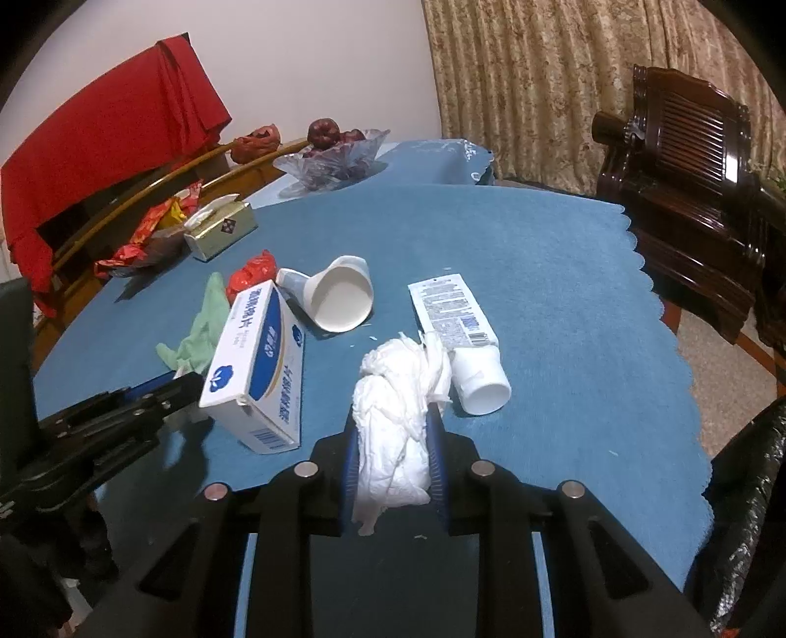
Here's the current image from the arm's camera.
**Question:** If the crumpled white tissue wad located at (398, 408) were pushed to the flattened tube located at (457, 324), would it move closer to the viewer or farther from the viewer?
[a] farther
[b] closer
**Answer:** a

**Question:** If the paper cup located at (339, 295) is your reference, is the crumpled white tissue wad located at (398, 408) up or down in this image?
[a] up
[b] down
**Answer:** b

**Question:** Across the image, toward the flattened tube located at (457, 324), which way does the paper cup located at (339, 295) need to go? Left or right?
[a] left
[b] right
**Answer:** b

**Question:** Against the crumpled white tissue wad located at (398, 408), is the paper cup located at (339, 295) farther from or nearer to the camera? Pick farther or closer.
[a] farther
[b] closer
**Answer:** a

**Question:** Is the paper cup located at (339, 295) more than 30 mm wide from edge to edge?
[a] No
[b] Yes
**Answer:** b

